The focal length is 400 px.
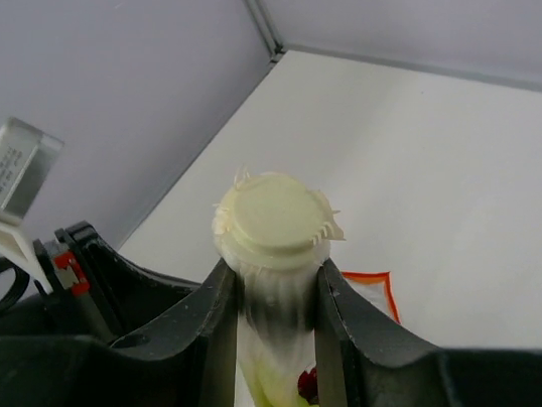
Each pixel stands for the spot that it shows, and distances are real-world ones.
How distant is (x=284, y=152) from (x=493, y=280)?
374 mm

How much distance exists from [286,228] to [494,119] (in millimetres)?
542

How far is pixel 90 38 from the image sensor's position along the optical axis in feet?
2.033

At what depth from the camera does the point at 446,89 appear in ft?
2.002

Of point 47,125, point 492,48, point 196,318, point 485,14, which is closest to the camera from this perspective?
point 196,318

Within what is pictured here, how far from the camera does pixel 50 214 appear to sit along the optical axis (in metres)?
0.668

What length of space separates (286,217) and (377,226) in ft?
1.398

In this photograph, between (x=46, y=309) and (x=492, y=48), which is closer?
(x=46, y=309)

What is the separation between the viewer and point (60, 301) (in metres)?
0.176

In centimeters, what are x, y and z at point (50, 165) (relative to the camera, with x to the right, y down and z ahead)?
(-10.0, -1.7, 18.3)

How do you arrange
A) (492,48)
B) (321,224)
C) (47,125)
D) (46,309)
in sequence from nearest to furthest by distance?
(321,224) → (46,309) → (492,48) → (47,125)

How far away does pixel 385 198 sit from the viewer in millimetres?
545

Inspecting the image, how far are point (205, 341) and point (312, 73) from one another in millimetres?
747

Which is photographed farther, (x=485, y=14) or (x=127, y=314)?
(x=485, y=14)

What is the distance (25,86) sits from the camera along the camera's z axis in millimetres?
580

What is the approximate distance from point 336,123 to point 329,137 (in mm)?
32

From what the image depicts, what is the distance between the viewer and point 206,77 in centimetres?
79.4

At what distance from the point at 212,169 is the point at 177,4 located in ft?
0.964

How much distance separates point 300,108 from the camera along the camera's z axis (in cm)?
71.9

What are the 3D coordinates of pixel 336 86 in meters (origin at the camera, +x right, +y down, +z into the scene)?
(0.120, -0.213, 0.714)

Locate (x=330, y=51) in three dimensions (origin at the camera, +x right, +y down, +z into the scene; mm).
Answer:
(119, -299, 776)

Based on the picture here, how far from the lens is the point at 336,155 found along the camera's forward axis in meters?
0.623
